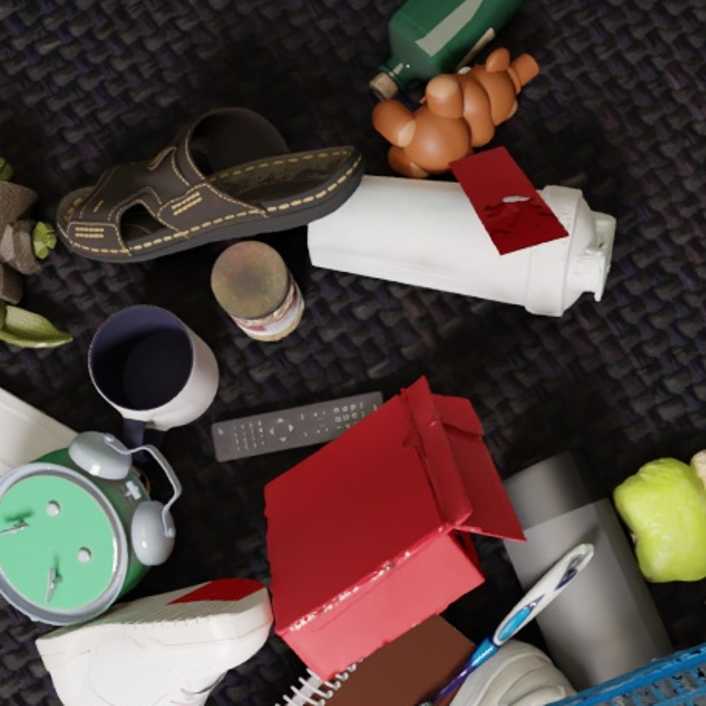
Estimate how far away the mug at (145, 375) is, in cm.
106.7
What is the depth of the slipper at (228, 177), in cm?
104.6
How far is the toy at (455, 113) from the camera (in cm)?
107.3
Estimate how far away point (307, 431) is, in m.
1.083
